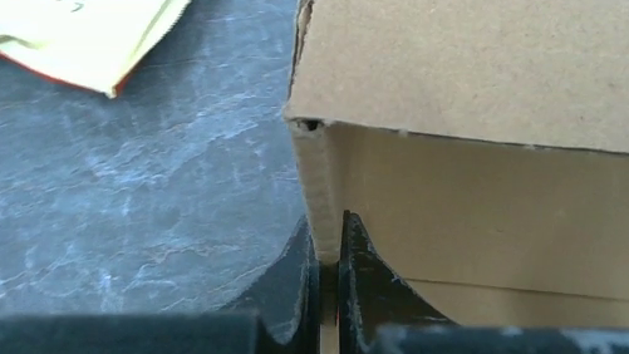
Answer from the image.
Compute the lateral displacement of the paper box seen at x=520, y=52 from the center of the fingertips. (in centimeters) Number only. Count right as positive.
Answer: +3.4
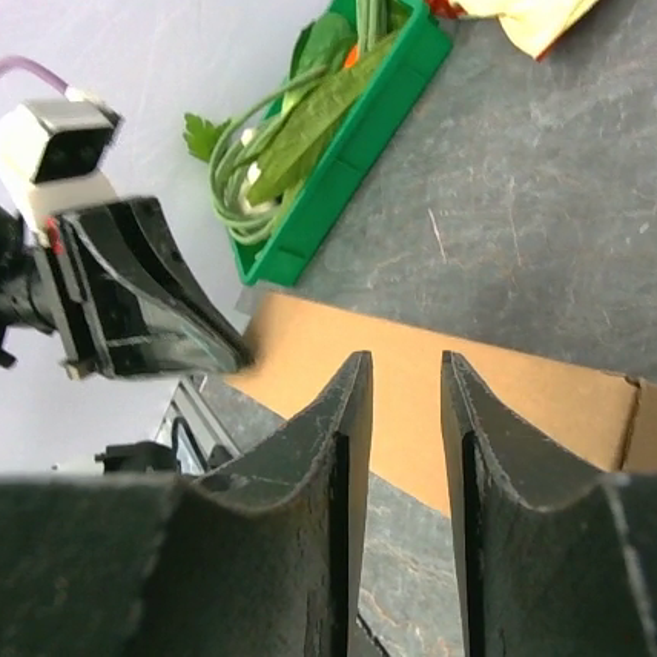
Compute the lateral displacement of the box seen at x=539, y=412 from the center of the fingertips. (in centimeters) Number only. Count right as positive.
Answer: +4.2
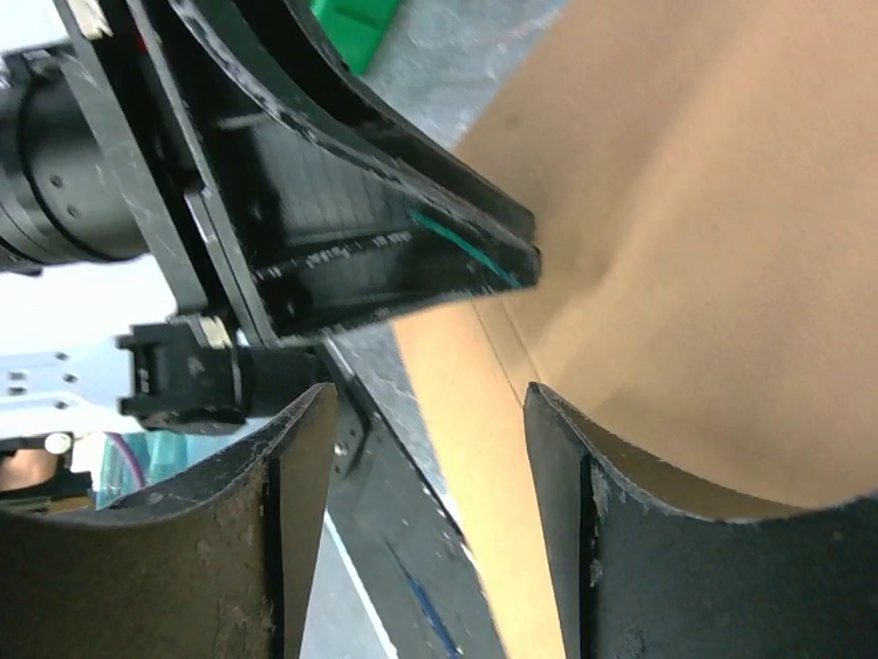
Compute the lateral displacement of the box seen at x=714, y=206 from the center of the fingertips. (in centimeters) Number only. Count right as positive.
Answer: +8.2
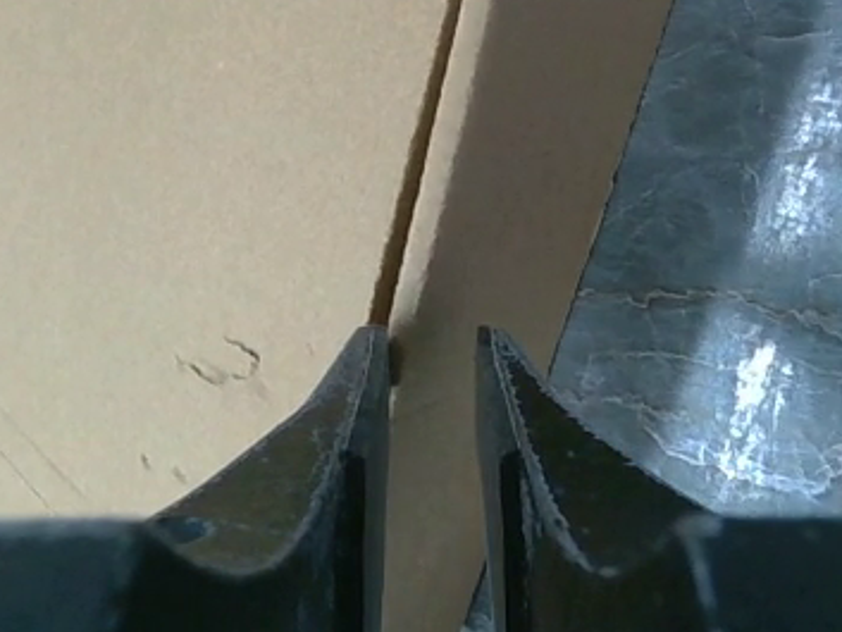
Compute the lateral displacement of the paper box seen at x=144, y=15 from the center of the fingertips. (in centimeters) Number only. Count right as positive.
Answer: -5.7
